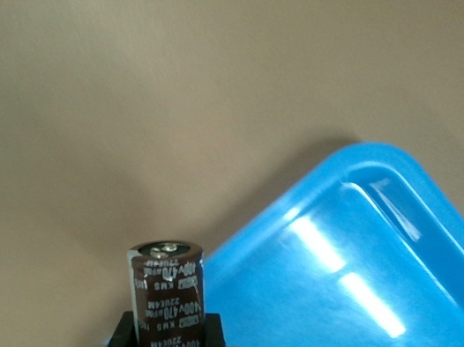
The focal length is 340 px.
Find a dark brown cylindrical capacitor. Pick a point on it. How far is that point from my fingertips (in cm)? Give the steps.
Where the fingertips would meet: at (171, 344), depth ≈ 16.4 cm
Dark brown cylindrical capacitor: at (168, 321), depth ≈ 12.6 cm
Ahead = object depth − fingertip depth = 12.6 − 16.4 = -3.8 cm
Right of the fingertips ≈ 0.1 cm
Down from the fingertips ≈ -2.3 cm
Straight-line distance = √(ahead² + right² + down²) = √((-3.8)² + 0.1² + (-2.3)²) = 4.4 cm
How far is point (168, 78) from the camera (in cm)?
22.4
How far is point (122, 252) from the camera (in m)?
0.238
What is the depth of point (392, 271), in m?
0.231
